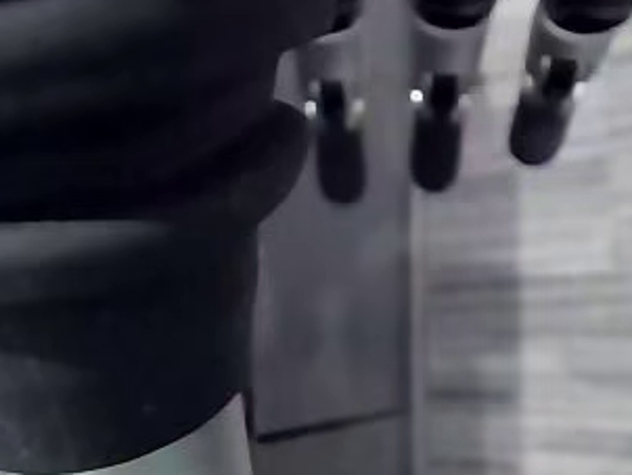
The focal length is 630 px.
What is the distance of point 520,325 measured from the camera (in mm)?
606

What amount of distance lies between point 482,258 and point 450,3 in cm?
57.0

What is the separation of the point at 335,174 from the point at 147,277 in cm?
10.4

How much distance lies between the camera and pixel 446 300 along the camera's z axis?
0.663 m

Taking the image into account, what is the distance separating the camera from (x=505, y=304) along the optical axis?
619mm

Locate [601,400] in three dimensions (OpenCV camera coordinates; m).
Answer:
(0.266, 0.152, 0.547)

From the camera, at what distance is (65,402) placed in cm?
6.5

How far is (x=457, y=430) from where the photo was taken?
2.098 feet

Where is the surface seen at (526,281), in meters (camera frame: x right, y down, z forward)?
(0.211, 0.043, 0.606)

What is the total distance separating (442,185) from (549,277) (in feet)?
1.541

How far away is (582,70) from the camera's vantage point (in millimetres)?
128

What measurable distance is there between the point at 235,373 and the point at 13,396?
2.1 cm

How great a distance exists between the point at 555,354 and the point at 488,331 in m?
0.074

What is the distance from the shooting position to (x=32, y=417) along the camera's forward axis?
6.6cm

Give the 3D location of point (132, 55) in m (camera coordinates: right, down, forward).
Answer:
(-0.013, -0.013, 0.050)

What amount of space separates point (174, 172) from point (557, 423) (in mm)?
597

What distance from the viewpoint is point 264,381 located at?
1.053 ft

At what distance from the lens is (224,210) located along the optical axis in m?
0.062
